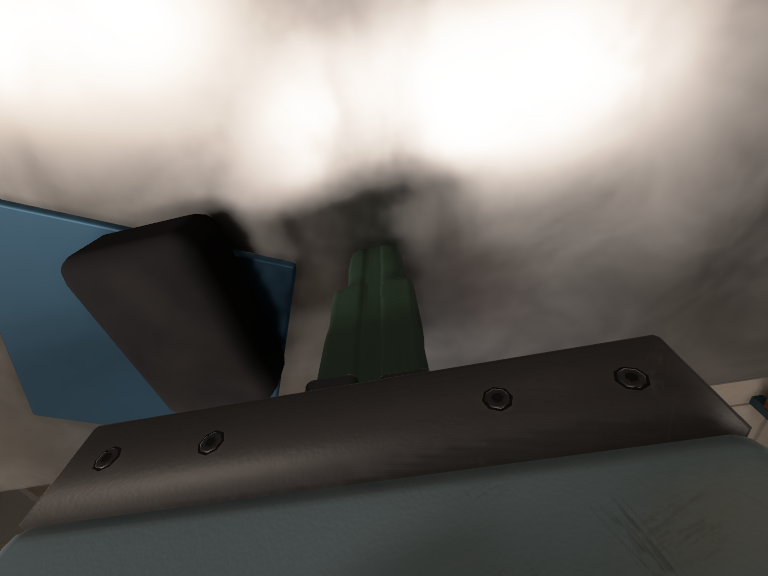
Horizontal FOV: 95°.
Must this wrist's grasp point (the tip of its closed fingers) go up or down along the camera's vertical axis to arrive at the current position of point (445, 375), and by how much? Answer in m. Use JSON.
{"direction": "down", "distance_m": 0.025}

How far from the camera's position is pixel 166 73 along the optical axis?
0.114m

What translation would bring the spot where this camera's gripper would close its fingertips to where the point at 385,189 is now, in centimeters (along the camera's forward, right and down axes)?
(-1.8, 0.3, -2.8)

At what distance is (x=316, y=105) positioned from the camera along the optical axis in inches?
4.69

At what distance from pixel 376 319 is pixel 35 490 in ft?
8.646

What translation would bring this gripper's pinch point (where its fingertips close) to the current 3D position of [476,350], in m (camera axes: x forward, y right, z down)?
(0.026, 0.048, 0.040)

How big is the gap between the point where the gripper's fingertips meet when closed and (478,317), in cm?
5.4

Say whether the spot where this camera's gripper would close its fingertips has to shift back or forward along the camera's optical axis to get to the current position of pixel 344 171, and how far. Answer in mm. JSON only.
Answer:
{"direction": "back", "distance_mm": 22}

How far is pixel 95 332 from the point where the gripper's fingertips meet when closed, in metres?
0.136

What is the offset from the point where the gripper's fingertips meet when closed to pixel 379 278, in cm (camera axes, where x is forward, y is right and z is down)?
(-2.8, 0.0, 0.6)

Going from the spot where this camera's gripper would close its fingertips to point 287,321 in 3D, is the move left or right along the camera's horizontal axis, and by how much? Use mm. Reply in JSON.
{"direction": "left", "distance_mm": 42}

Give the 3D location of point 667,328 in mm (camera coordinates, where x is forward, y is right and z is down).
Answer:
(172, 137, 20)

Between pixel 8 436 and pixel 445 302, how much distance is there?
269mm

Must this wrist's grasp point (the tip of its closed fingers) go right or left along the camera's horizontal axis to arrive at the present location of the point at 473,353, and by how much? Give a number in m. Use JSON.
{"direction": "right", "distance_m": 0.047}

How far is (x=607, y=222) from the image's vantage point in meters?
0.142

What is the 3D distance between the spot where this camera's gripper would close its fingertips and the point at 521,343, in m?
0.083

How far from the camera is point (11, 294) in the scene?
153mm

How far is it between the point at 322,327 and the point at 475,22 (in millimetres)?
130

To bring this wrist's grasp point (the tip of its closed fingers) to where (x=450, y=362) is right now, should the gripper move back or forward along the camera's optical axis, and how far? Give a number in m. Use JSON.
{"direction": "forward", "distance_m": 0.030}

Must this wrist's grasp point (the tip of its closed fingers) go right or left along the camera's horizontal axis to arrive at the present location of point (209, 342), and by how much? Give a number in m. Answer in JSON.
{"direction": "left", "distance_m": 0.062}
